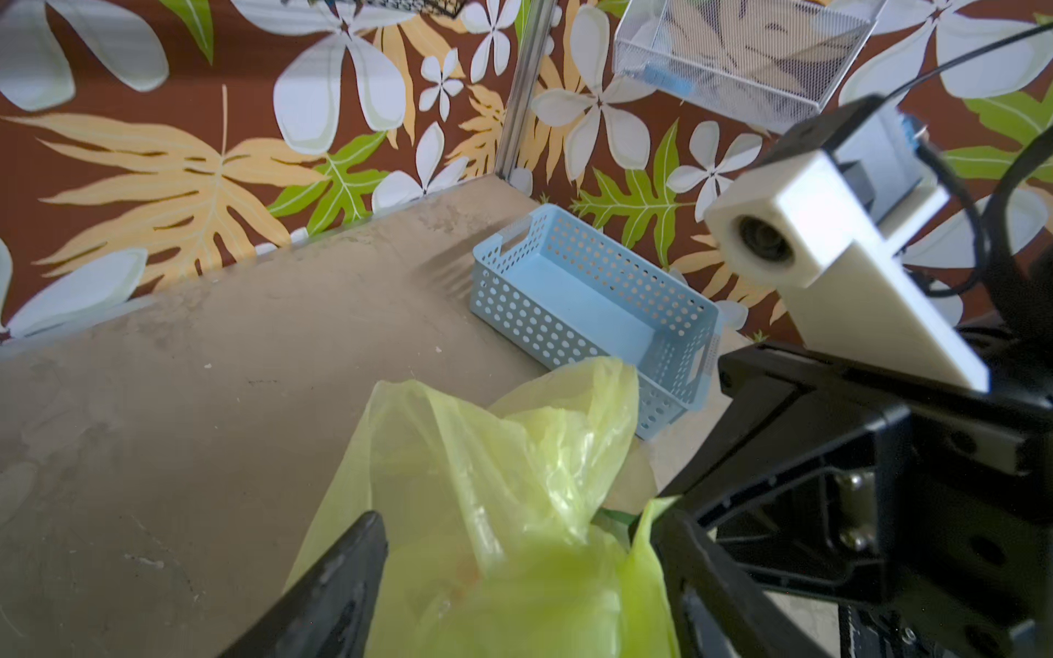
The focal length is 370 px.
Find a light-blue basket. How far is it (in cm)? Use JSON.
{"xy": [565, 291], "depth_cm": 57.4}
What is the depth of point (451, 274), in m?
0.524
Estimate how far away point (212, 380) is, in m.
0.332
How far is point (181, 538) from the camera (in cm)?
25.7
